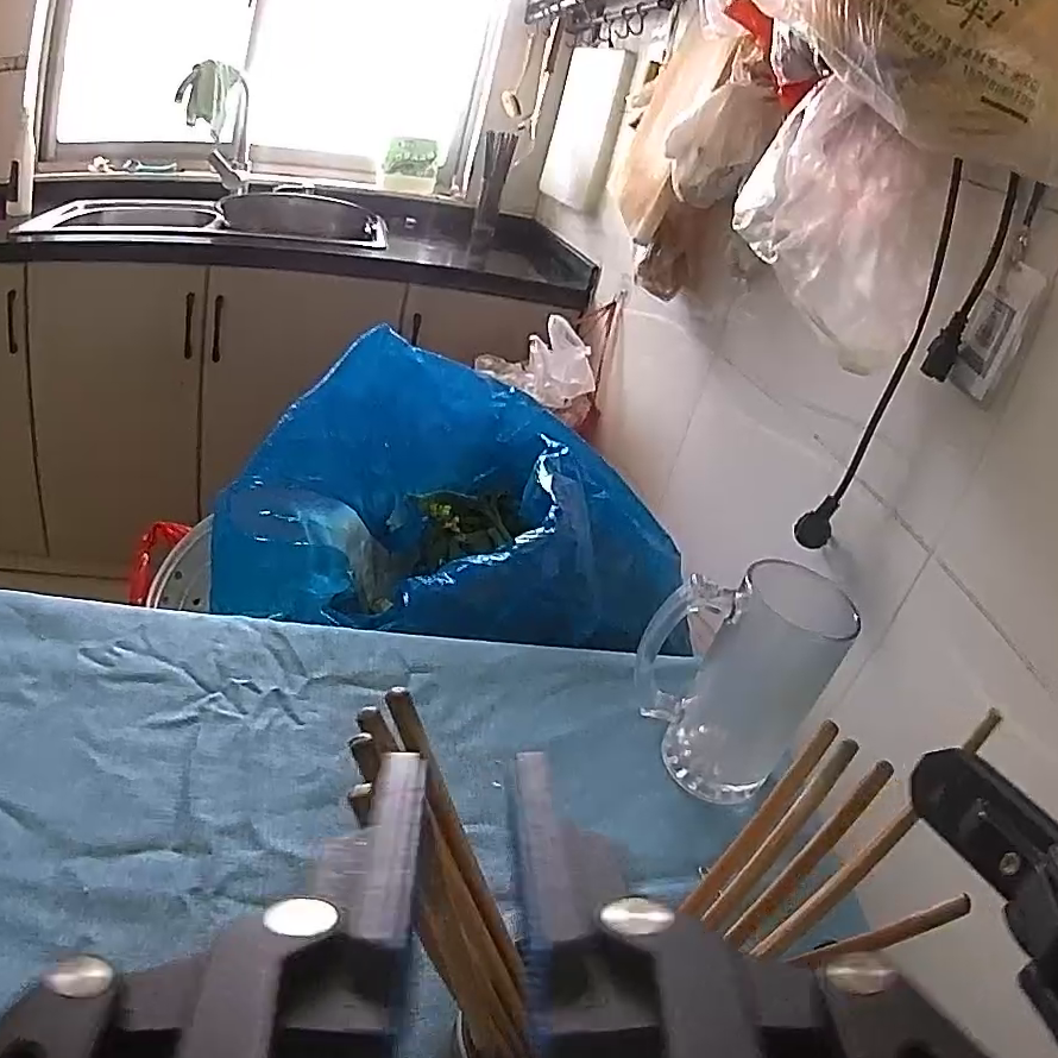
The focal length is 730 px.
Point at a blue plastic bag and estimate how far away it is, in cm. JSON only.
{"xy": [321, 523], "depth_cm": 70.8}
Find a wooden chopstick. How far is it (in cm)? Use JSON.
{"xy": [783, 791], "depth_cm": 23.5}
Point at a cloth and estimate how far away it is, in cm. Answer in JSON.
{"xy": [4, 780], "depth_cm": 34.9}
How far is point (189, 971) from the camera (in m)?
0.072
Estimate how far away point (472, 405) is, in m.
0.730
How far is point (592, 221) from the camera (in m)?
1.309
